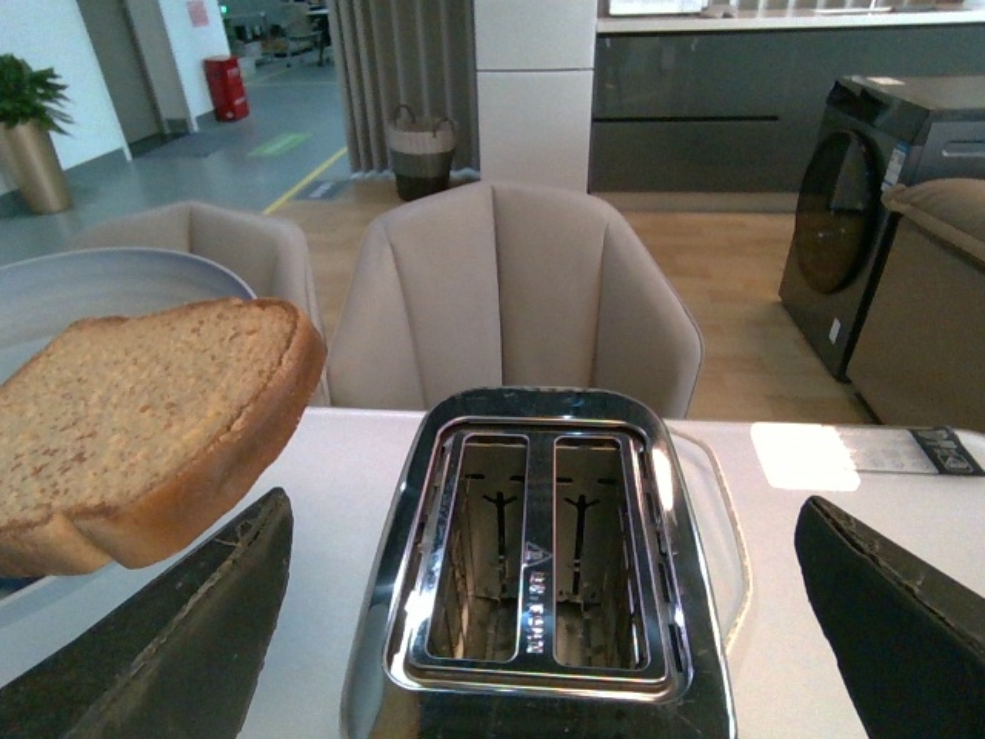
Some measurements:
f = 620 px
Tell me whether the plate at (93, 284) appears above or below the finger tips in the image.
above
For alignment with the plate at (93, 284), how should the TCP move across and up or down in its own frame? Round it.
left by 20 cm and down by 4 cm
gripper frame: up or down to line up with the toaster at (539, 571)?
down
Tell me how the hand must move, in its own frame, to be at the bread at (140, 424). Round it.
left by 12 cm, down by 4 cm and forward by 8 cm
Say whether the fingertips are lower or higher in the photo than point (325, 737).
higher
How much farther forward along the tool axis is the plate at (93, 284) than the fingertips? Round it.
20 cm
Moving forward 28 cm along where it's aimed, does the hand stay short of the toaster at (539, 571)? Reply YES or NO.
NO
